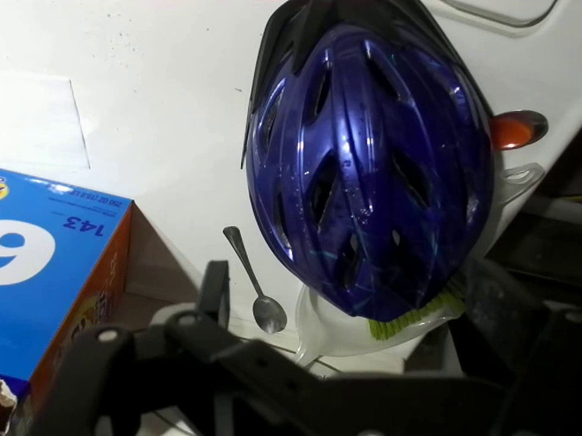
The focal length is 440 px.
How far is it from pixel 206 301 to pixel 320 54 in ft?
0.859

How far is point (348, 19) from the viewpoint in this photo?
1.153ft

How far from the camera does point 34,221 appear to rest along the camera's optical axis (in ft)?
1.456

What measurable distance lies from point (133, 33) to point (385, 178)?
0.270m

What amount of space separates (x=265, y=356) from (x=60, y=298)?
0.350 m

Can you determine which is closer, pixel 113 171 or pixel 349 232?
pixel 349 232

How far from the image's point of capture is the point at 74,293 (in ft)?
1.273

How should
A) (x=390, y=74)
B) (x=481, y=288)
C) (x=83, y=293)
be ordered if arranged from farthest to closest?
(x=83, y=293) → (x=390, y=74) → (x=481, y=288)

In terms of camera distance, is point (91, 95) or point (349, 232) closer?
point (349, 232)

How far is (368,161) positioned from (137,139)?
273 mm

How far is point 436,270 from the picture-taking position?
35.1 cm

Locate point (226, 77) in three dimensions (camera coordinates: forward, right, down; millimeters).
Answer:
(421, -62, -134)

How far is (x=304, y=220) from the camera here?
33.6cm

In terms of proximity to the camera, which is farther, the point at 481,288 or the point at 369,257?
the point at 369,257

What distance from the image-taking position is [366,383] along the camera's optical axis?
0.093m

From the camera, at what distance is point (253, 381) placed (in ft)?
0.278

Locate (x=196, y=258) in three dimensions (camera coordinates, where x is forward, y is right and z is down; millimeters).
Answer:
(565, -122, 53)

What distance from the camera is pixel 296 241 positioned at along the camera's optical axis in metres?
0.349

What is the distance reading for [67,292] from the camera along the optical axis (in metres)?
0.387

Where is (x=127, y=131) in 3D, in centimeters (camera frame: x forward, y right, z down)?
(46.2, -17.3, -9.2)

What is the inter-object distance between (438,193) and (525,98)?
0.179 m

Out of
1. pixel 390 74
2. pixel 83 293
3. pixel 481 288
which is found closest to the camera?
pixel 481 288

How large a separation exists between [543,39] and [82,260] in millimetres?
469
